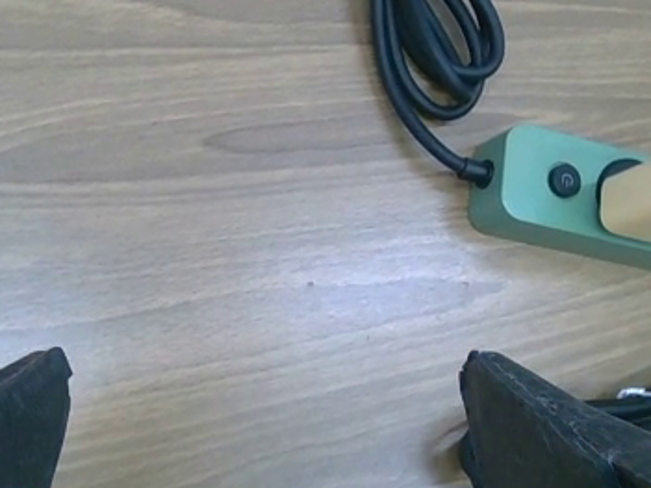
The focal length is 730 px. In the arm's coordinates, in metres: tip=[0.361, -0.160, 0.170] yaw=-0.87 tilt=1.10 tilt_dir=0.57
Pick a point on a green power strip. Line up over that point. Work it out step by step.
Green power strip: pixel (518, 208)
Spot straight below the gripper: (187, 395)
Error right in the image ≈ 0.138 m
Error up in the image ≈ 0.080 m
Image right, in the arm's axes = (cos(yaw), sin(yaw)) = (cos(-0.87), sin(-0.87)) = (0.645, -0.764)
Image up, in the arm's axes = (-sin(yaw), cos(yaw)) = (0.764, 0.645)
Move = error right × image right + error up × image up = 0.138 × (0.645, -0.764) + 0.080 × (0.764, 0.645) = (0.150, -0.054) m
Goal = tip + move = (0.361, -0.160) + (0.150, -0.054) = (0.511, -0.214) m
Length of the move = √(0.150² + (-0.054)²) = 0.159 m
Lined up already (within 0.02 m)? 0.159 ≥ 0.02, so no
